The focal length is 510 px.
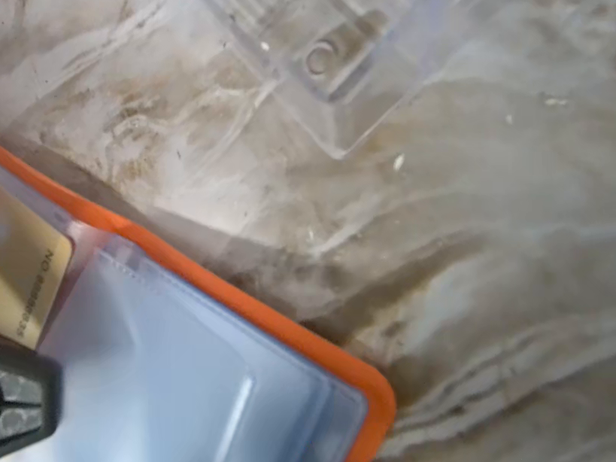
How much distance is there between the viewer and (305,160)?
4.77 inches

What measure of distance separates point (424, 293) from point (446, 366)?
0.014 metres

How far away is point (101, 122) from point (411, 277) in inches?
3.53

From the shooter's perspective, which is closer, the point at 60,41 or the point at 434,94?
the point at 434,94

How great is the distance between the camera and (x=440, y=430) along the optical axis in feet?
0.370

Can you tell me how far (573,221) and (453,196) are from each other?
20mm

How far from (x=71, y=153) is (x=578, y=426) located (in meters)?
0.131

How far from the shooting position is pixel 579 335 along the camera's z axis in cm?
10.9

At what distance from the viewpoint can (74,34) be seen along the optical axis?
13.8cm

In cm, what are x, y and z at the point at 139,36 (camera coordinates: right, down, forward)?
(-4.6, -5.0, 13.3)

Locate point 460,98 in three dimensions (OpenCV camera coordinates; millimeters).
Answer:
(28, -25, 114)

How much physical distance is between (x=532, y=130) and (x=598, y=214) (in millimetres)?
18

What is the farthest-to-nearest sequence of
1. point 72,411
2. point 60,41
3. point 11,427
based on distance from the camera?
point 60,41
point 72,411
point 11,427

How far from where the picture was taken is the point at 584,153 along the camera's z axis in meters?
0.110

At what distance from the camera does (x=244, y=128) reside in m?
0.125

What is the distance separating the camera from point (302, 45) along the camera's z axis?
0.400ft

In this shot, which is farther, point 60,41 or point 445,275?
point 60,41

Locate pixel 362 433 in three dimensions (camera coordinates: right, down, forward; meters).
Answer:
(0.009, 0.037, 0.104)

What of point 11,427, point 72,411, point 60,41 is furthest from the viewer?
point 60,41

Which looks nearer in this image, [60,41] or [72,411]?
[72,411]

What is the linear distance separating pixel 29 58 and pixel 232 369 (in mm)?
112

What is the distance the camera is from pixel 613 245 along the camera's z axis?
0.108 m

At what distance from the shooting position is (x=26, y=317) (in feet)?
0.413
